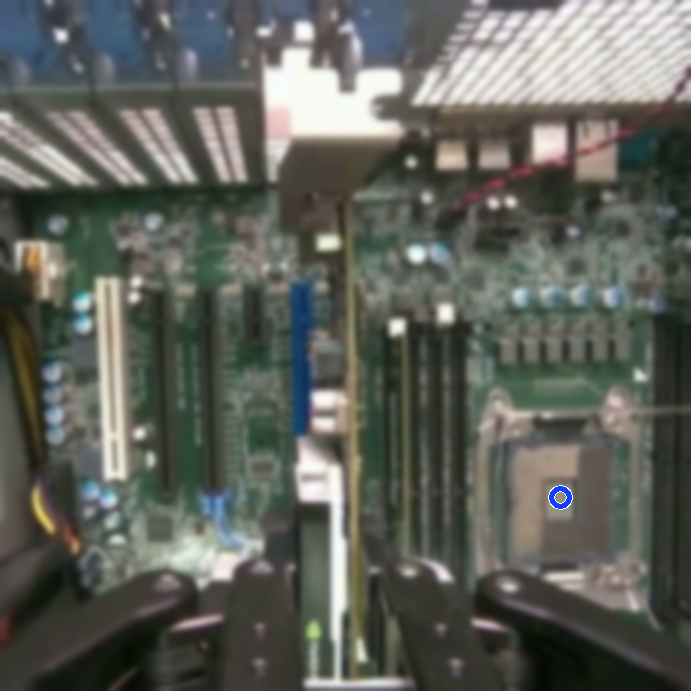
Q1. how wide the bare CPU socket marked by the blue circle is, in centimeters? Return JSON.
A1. {"value_cm": 4.8}

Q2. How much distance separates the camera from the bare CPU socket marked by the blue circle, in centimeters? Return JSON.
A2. {"value_cm": 25.8}

